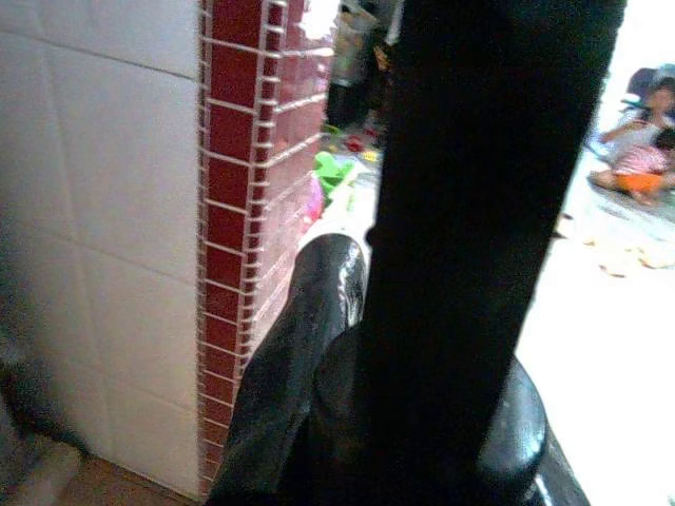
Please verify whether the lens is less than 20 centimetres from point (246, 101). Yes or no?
no

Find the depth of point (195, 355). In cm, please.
57 centimetres

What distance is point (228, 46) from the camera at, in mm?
367 millimetres

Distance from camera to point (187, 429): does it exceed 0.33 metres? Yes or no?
yes

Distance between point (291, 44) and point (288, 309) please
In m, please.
0.37 metres

